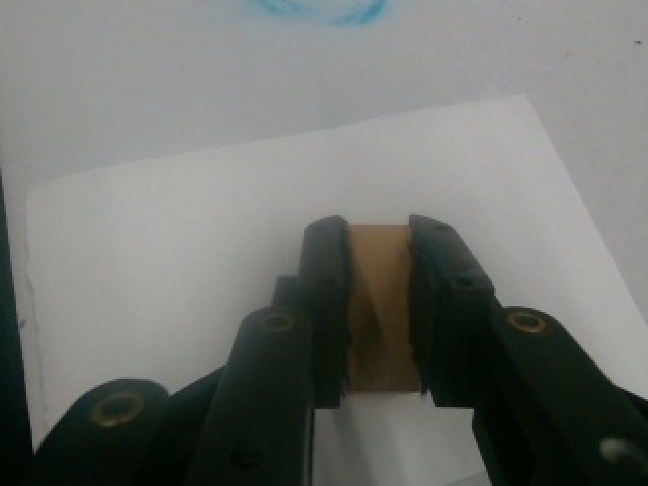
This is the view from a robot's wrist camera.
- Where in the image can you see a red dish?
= not in this picture
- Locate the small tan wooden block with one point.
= (379, 308)
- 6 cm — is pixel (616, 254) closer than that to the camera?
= no
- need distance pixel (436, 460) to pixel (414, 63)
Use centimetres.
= 11.7
